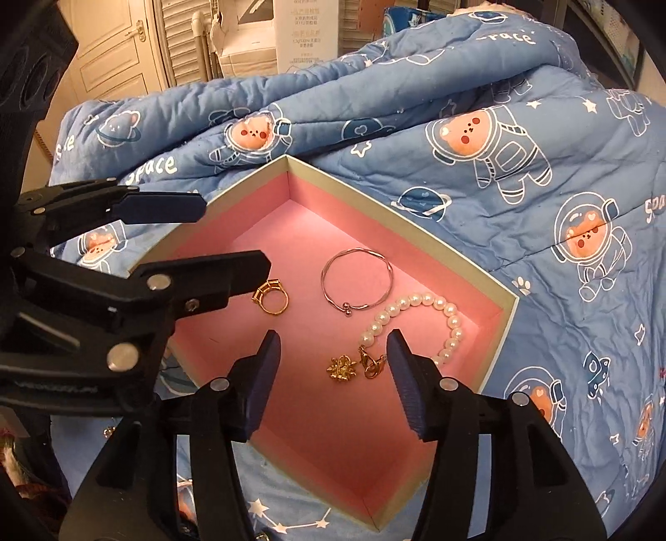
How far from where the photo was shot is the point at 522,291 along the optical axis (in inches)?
6.98

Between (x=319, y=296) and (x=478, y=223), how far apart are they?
155 mm

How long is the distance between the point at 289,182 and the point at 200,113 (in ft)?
0.422

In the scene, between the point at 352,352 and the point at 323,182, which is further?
the point at 323,182

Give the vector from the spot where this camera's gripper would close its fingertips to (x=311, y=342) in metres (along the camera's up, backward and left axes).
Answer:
(-0.011, -0.030, 0.015)

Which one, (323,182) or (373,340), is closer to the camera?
(373,340)

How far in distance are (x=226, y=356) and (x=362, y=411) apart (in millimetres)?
93

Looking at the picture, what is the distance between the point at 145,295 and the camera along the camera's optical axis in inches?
2.10

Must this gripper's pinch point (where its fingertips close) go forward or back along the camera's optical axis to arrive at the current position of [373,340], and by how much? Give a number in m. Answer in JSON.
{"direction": "forward", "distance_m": 0.031}

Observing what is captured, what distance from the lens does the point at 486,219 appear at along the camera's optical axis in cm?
19.7

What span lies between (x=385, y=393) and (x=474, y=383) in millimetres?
56

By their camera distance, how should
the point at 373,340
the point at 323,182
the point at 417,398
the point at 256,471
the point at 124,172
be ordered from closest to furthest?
the point at 417,398 → the point at 256,471 → the point at 373,340 → the point at 323,182 → the point at 124,172

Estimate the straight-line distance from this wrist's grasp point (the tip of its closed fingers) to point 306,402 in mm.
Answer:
48

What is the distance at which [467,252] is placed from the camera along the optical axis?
199 mm

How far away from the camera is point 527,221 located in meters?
0.174

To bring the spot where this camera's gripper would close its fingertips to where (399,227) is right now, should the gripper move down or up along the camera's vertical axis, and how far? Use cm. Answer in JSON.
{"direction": "up", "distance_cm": 6.3}

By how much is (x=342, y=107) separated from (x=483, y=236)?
17.1 centimetres

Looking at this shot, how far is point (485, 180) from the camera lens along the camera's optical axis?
18.3 cm

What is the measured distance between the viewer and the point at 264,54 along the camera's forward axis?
723 millimetres

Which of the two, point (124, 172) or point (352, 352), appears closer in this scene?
point (352, 352)

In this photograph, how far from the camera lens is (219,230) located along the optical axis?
6.99 inches

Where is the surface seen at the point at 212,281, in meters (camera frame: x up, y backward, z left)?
(-0.004, -0.077, 0.039)

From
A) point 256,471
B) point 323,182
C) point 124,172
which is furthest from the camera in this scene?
point 124,172

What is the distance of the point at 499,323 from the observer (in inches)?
5.08

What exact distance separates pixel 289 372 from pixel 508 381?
0.155m

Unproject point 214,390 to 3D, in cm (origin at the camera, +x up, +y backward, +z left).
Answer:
(-3.8, -6.7, 3.7)

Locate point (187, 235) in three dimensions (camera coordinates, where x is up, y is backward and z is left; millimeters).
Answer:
(22, -154, 100)
